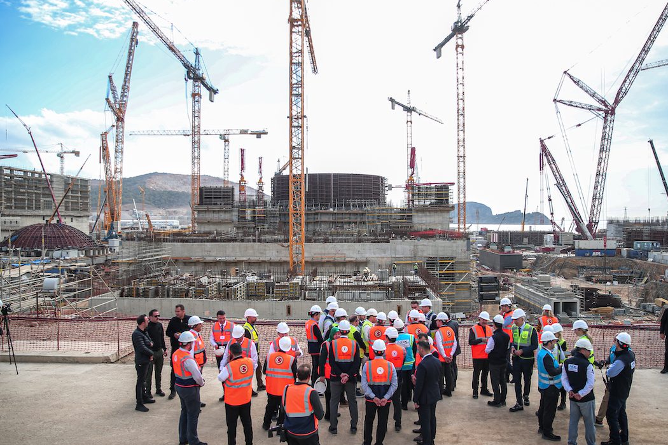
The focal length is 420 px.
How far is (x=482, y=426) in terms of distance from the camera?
5815 mm

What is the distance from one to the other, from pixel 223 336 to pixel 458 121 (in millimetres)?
59573

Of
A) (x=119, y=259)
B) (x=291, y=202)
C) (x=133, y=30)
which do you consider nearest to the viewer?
(x=119, y=259)

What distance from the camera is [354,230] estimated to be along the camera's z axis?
147 ft

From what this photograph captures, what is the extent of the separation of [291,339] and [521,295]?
938 inches

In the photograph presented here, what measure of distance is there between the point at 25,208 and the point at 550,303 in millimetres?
75694

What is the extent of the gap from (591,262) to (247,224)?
4015 centimetres

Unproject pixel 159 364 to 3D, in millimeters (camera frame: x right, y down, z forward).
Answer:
(-2828, 2305, 6936)

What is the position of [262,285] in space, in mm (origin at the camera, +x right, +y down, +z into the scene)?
(-3792, 3360, 22565)

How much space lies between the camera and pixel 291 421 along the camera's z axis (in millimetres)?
4138

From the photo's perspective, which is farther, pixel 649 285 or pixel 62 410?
pixel 649 285

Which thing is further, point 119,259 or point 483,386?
point 119,259

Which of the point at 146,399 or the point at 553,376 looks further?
the point at 146,399

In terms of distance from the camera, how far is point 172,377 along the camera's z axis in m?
6.91

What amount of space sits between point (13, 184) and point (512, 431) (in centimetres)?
7799

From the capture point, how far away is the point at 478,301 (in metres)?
29.9

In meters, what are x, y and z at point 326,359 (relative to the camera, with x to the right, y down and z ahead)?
(-0.10, 1.87, 5.79)

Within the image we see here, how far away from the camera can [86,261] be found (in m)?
34.9

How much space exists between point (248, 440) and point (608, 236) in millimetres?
84593

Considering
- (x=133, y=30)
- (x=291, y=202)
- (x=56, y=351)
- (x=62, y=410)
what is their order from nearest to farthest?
(x=62, y=410), (x=56, y=351), (x=291, y=202), (x=133, y=30)

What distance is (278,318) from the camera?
20.3 metres

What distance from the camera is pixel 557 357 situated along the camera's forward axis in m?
5.57

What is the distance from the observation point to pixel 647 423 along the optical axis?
229 inches
